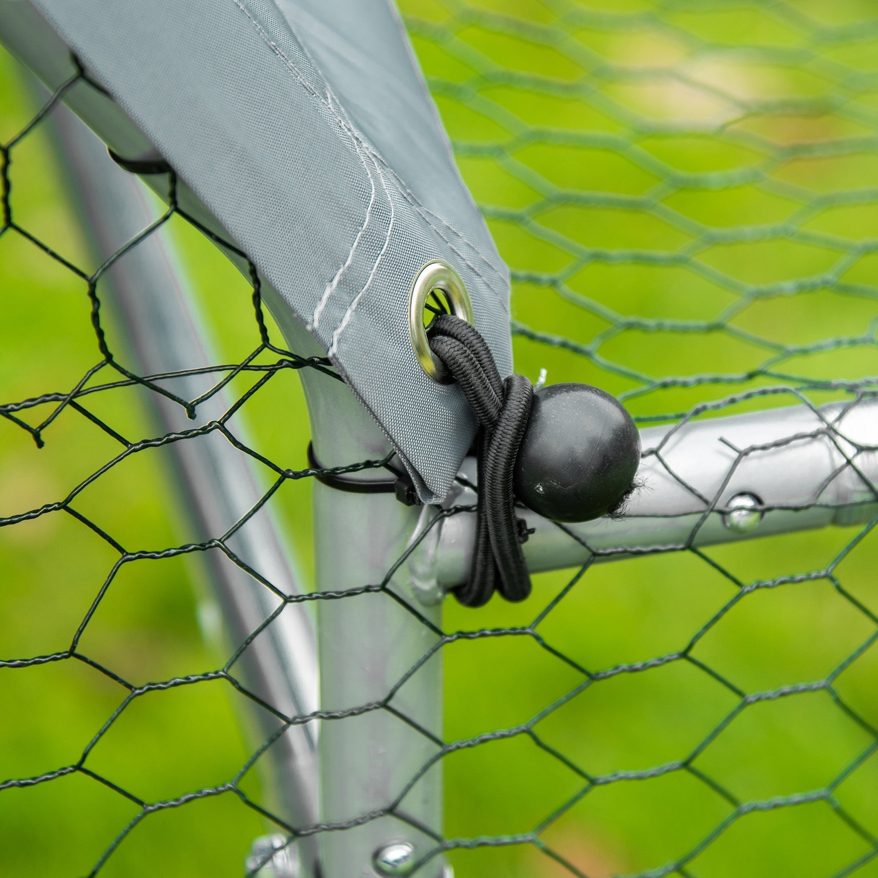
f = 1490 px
Operator: how far apart the black plastic ball toggle @ [577, 454] and the black elastic bungee cord @ [491, 459]
A: 2 cm B: 3 cm
Robot: A
Operator: check: width of the black plastic ball toggle @ [577, 454] < 1 cm?
A: Yes B: No
Robot: B
Operator: Find the depth of the black elastic bungee cord @ [491, 459].
A: 143 cm B: 30 cm C: 310 cm D: 66 cm
Robot: B
Operator: The metal grommet @ [416, 310] — real length?
A: 1 cm B: 2 cm
Robot: B
